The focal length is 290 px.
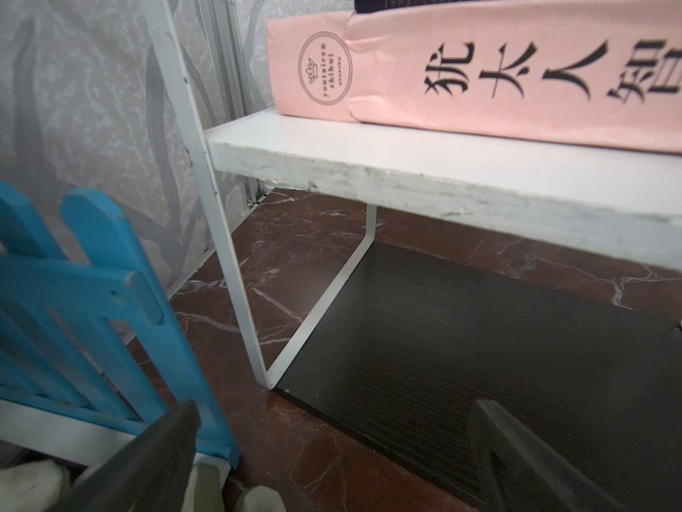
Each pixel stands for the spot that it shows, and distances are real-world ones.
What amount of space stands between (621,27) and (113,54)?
0.373 metres

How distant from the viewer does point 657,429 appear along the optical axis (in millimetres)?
195

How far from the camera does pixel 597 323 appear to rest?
0.263 metres

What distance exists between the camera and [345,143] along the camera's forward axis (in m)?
0.103

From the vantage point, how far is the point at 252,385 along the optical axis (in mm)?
218

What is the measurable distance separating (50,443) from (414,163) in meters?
0.244

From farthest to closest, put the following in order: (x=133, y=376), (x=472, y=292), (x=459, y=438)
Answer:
1. (x=472, y=292)
2. (x=459, y=438)
3. (x=133, y=376)

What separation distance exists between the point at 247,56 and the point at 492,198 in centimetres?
46.0

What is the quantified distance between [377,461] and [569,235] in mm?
168

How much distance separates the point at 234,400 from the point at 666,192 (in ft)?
0.780

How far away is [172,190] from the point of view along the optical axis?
35.8 centimetres

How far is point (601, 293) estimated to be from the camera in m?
0.293

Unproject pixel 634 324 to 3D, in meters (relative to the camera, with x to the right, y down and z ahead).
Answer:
(0.258, 0.057, 0.259)

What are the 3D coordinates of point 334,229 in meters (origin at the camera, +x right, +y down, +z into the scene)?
(-0.009, -0.034, 0.392)

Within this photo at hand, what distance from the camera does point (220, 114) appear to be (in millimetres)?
423

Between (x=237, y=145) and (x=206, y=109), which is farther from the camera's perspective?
(x=206, y=109)

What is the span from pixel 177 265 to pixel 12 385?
0.216 m

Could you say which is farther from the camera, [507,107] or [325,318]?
[325,318]

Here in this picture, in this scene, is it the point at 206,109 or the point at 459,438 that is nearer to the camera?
the point at 459,438

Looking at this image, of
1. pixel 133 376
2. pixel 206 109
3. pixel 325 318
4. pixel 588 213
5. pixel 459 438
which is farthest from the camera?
pixel 206 109

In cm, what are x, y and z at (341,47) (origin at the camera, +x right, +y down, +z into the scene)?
(0.0, -7.5, 11.0)

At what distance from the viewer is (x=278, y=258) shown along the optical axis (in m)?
0.341

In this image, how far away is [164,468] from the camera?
75 millimetres
